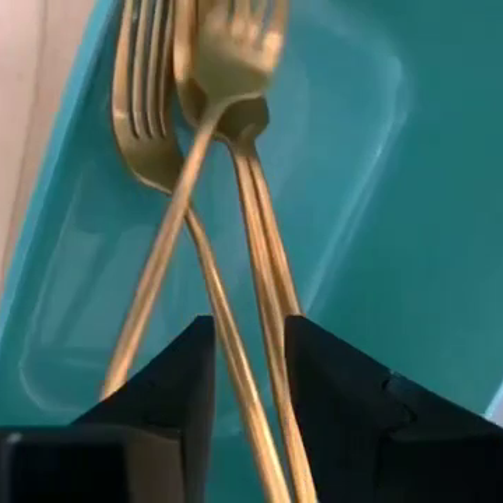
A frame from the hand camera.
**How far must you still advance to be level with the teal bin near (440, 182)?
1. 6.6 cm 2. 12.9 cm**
1

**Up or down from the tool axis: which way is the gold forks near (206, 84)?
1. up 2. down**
1

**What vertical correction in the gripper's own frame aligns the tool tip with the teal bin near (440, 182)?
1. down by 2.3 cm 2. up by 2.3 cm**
2

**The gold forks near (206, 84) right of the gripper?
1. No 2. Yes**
1

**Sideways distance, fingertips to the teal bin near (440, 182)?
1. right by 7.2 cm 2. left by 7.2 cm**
1

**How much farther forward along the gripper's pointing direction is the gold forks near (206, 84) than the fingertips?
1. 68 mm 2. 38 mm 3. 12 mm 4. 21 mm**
2

